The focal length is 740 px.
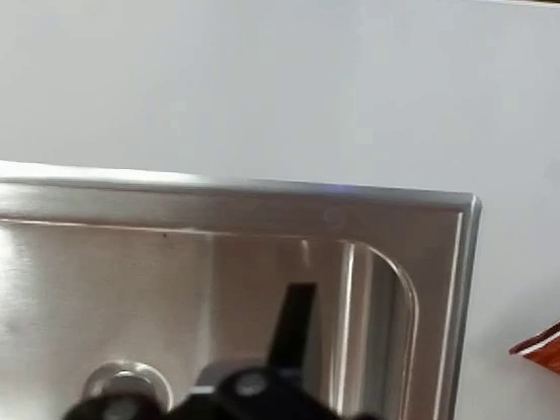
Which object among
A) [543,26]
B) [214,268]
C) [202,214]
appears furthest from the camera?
[214,268]

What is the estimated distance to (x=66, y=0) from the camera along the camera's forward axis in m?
0.421

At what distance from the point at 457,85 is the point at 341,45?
0.227 feet

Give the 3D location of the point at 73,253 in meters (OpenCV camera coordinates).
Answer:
(-0.150, 0.032, 0.572)

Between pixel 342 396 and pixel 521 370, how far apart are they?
15.4 centimetres

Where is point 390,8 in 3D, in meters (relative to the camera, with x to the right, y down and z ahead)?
(0.061, -0.111, 0.404)

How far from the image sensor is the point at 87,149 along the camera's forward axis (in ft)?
1.458

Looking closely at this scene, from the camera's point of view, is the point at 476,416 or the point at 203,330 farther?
the point at 203,330

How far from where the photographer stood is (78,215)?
45.6cm

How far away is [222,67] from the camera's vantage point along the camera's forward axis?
423 mm

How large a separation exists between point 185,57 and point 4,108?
0.352 ft

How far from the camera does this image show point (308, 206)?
1.443ft

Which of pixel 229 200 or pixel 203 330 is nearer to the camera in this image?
pixel 229 200

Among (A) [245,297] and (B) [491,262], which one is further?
(A) [245,297]

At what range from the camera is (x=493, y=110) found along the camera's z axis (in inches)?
16.31

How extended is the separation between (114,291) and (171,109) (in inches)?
7.82

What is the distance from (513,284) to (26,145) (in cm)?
29.9

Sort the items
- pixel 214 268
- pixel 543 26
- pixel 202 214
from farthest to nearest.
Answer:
pixel 214 268 > pixel 202 214 > pixel 543 26

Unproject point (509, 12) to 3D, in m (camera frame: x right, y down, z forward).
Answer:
(0.127, -0.110, 0.399)

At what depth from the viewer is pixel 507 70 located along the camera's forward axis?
407mm

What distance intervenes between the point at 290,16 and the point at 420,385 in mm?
241

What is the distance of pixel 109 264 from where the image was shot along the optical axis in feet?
1.879

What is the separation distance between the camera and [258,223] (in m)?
0.447
